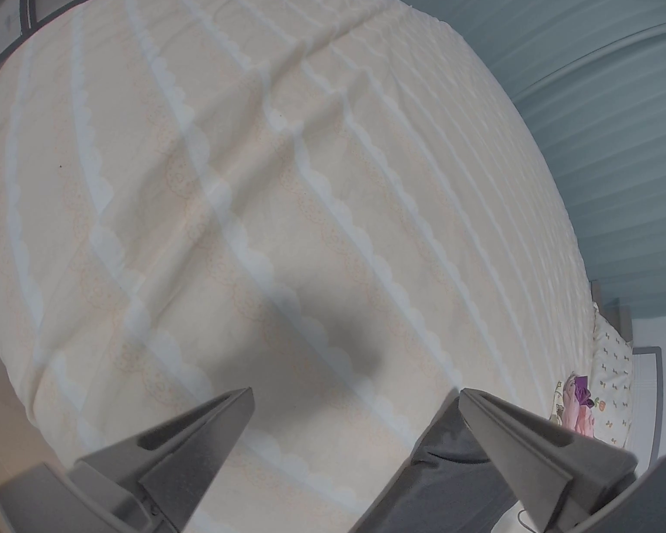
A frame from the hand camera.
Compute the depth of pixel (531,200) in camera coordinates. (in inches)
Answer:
Approximately 16.5 inches.
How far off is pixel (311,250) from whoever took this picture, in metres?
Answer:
Roughly 0.162 metres.
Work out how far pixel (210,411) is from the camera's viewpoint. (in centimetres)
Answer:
About 6.4 centimetres from the camera.
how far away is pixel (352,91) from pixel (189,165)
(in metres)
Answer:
Approximately 0.191 metres.
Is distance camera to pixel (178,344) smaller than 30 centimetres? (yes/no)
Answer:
Yes
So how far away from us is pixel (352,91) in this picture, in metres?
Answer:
It's about 0.217 metres away.
